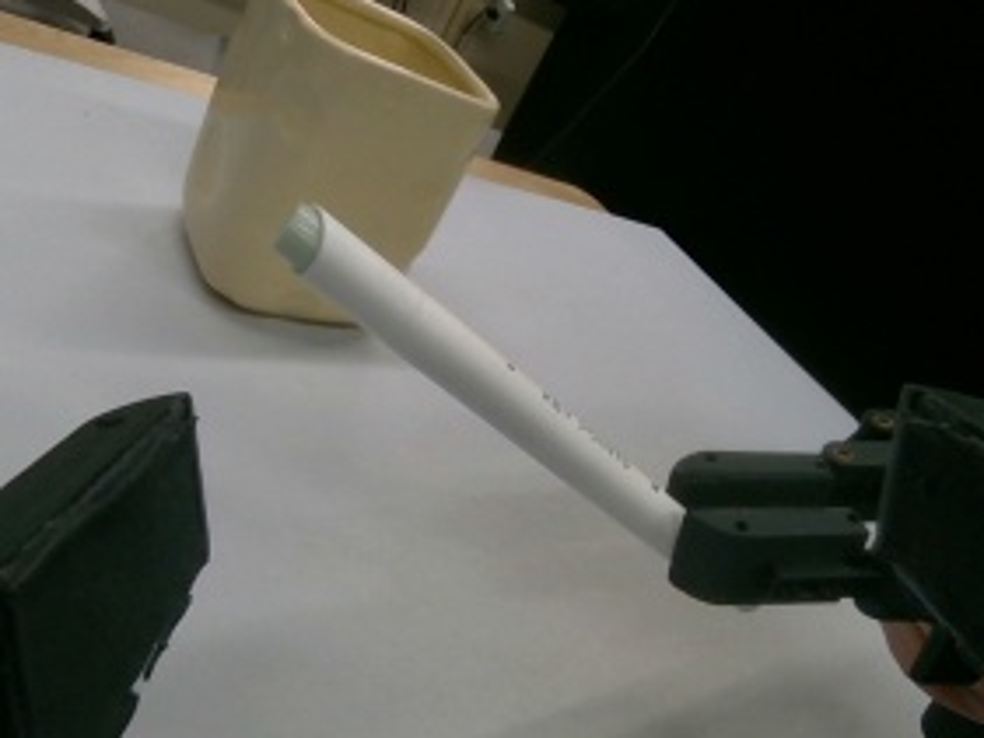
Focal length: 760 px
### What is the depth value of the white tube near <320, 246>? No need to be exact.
0.13 metres

